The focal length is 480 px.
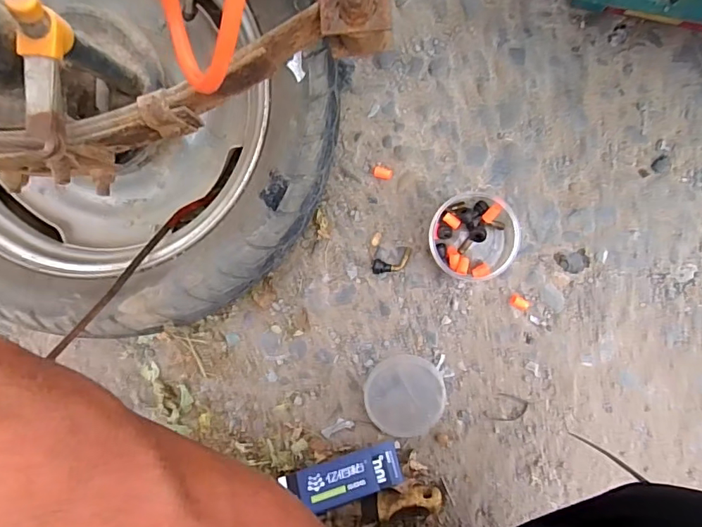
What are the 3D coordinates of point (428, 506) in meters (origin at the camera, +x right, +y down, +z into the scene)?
(0.078, 0.243, 0.478)

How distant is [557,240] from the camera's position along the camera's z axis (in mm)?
478

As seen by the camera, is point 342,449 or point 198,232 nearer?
point 198,232

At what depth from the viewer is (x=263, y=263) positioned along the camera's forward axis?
1.439 feet

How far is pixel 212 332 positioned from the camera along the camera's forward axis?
523mm

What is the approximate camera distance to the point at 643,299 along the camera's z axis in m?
0.470

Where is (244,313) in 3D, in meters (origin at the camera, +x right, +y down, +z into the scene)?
(-0.109, 0.051, 0.515)

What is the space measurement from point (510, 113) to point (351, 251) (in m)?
0.215

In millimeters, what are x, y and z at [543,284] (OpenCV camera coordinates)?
(197, 22, 479)

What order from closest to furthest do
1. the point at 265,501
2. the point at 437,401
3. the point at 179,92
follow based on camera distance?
the point at 265,501
the point at 179,92
the point at 437,401

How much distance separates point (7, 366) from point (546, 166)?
465 millimetres

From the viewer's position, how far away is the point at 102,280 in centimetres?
44.7

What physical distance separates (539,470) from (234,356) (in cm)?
33.8

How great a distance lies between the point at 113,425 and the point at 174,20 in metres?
0.224

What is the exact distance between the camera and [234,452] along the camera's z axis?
1.694 feet

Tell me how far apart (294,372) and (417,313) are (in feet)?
0.465

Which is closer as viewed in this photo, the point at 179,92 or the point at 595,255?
the point at 179,92

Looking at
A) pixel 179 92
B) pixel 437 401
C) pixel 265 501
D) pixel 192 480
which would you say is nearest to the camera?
pixel 192 480

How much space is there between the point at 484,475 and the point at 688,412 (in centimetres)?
21.7

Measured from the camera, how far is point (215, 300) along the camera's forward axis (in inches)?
17.44

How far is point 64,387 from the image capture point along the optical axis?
0.153 m

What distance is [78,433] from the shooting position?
0.506 feet

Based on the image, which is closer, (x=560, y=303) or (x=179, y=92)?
(x=179, y=92)
